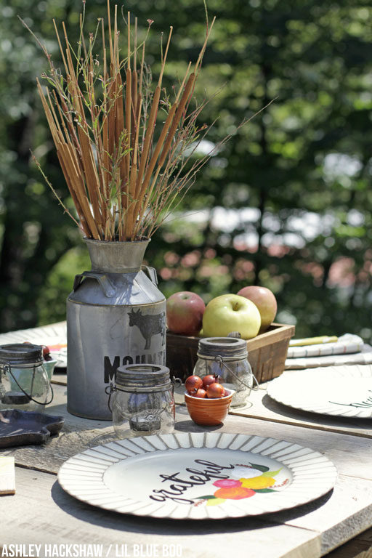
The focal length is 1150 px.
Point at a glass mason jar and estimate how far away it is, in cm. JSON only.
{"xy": [142, 401], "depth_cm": 144.5}
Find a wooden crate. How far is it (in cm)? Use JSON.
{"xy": [256, 346], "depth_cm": 177.4}
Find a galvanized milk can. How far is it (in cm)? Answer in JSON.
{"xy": [112, 322], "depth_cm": 154.4}
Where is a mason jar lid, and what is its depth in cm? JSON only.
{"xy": [143, 378], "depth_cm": 143.5}
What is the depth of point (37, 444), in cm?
146.5
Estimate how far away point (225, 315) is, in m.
1.773
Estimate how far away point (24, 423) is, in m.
1.518
